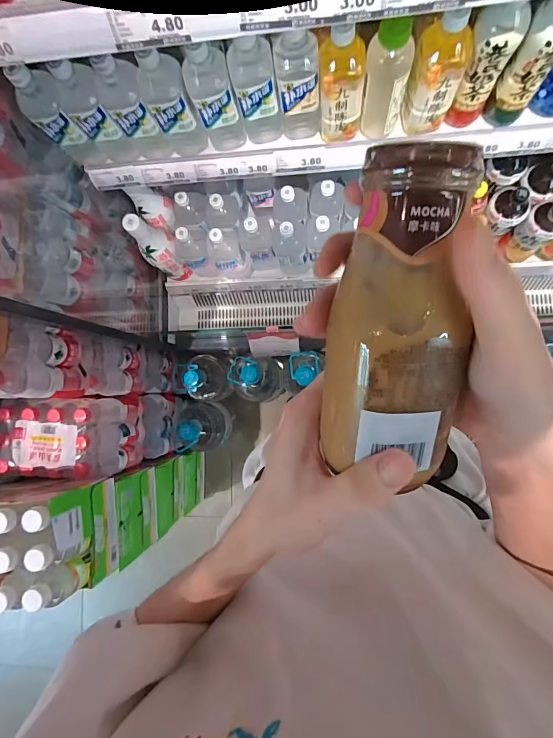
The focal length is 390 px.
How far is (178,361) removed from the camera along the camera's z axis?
4.205 feet

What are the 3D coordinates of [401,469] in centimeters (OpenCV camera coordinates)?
(5.3, 4.3, 16.7)

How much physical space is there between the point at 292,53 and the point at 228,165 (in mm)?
215

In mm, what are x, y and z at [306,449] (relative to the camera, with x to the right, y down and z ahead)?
(17, 45, 218)

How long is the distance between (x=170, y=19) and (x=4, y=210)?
15.18 inches

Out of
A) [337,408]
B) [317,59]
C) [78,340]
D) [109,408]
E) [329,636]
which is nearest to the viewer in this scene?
[337,408]

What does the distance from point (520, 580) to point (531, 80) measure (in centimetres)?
64.7

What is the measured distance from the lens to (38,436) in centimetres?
84.1

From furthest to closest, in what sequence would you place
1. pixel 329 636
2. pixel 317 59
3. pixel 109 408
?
pixel 109 408, pixel 317 59, pixel 329 636

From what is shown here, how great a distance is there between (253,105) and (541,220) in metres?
0.64

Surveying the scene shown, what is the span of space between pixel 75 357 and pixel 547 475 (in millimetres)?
812

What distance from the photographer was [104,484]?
32.24 inches

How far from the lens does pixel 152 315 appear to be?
111.4 cm

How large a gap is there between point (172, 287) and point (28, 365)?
0.48 metres

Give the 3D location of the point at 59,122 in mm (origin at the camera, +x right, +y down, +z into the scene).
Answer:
(-347, -393, 622)

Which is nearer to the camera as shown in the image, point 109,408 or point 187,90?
point 187,90

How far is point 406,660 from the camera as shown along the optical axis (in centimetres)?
22.6

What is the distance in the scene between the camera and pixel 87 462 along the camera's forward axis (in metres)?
0.86

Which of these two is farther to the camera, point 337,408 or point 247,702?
point 247,702

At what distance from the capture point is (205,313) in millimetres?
1183

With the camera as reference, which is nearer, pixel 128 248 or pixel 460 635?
pixel 460 635

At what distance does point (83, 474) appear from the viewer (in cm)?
85.4

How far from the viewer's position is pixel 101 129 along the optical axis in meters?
0.64
